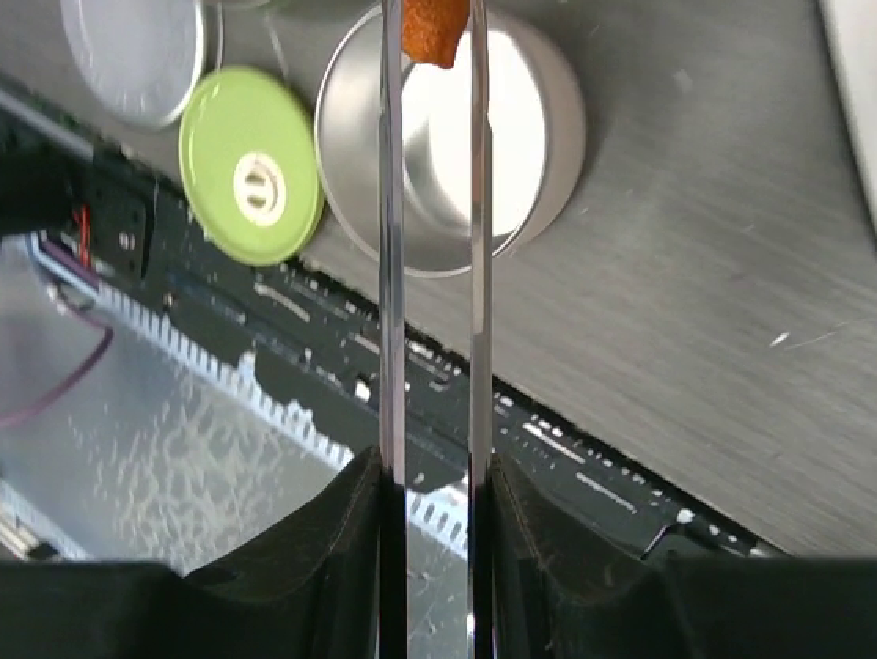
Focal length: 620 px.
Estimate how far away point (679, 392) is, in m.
0.318
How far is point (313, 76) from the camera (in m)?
0.351
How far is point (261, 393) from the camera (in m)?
0.463
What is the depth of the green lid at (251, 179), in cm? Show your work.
Actual size ~ 11.5 cm
Opposite edges: (233, 68), (265, 264)
Size in the image = sqrt((265 - 233)**2 + (264 - 68)**2) = 199 px
Depth = focal length * actual size / size in the image = 620 * 11.5 / 199 = 35.8 cm
